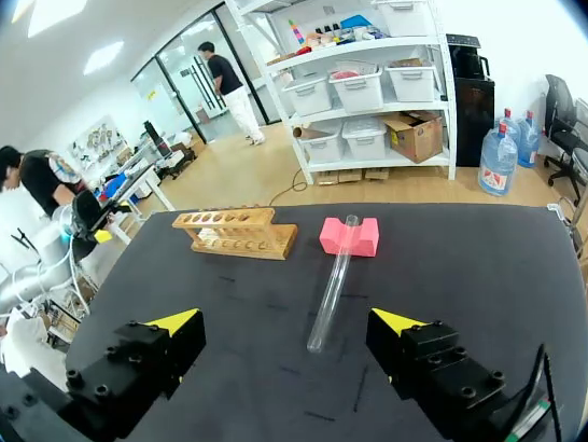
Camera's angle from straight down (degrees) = 51
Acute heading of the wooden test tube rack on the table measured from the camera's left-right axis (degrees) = 20
